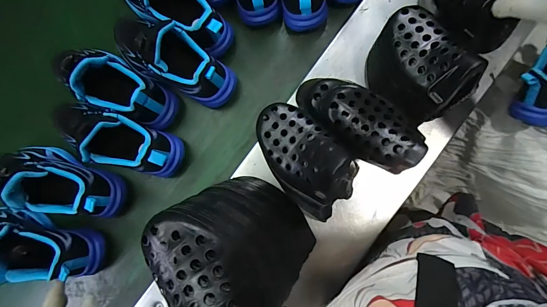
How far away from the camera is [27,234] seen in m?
0.474

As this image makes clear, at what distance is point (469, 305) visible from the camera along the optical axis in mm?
267

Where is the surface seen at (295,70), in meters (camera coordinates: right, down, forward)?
(0.038, -0.141, 0.561)

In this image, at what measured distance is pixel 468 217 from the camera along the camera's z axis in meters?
0.560

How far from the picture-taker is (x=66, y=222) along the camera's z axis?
0.587 meters

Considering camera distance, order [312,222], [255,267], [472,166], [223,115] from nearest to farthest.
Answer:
[255,267] < [312,222] < [223,115] < [472,166]

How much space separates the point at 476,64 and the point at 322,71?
226 millimetres

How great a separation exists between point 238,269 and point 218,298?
1.18 inches

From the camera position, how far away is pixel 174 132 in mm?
570

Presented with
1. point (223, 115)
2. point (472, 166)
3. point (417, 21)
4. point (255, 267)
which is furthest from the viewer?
point (472, 166)

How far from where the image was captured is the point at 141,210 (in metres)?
0.576

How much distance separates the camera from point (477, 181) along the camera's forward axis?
735 millimetres

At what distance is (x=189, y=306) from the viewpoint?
296 mm

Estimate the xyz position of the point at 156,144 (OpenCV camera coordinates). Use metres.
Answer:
(-0.179, -0.014, 0.505)

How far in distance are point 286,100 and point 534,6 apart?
12.93 inches

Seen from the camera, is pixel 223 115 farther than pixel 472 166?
No

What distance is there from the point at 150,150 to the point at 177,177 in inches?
4.22

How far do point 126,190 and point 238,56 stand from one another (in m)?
0.302

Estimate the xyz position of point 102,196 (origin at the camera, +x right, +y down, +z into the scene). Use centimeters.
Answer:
(-26.7, 6.8, 51.5)

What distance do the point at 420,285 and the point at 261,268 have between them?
0.480 ft

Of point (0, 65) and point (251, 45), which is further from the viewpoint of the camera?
point (0, 65)

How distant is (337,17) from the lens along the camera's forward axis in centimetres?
56.3

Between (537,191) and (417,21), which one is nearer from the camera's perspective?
(417,21)
